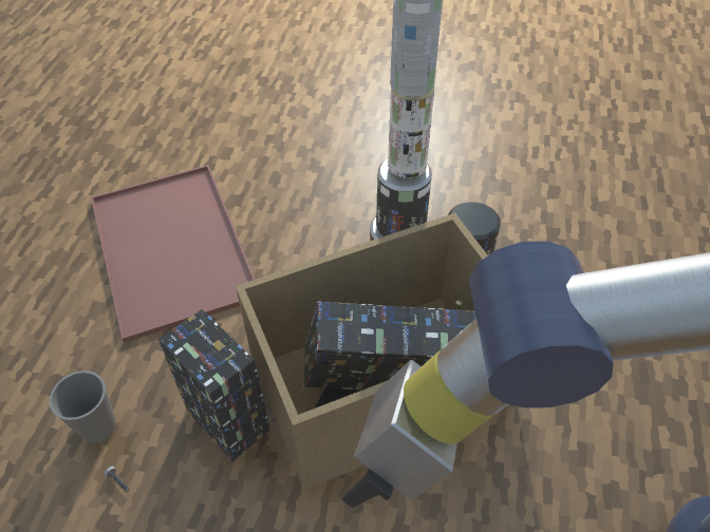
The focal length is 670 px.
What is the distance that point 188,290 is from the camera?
101.2 cm

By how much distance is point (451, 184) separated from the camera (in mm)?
1164

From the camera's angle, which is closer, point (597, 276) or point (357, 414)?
point (597, 276)

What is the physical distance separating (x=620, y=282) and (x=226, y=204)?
0.807m

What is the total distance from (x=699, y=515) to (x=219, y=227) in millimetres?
770

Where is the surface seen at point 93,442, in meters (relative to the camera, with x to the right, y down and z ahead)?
(-0.339, 0.230, 0.853)

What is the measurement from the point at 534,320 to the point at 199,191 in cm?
83.2

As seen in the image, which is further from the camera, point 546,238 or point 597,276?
point 546,238

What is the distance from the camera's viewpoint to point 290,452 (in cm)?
82.6

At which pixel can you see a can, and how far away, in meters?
[400, 200], 0.913 meters

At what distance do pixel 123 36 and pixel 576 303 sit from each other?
1.353 m

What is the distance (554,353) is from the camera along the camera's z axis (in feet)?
1.398

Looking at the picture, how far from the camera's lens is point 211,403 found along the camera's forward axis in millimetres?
728

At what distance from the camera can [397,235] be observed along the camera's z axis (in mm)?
856

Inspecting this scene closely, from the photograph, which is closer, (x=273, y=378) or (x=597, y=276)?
(x=597, y=276)

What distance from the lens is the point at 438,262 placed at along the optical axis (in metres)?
0.932

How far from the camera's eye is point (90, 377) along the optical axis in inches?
32.71

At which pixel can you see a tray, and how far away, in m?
[169, 251], 1.064 m

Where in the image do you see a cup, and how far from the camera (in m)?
(81, 400), 0.856 m

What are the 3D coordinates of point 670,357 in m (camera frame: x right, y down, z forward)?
(0.428, 0.124, 0.939)
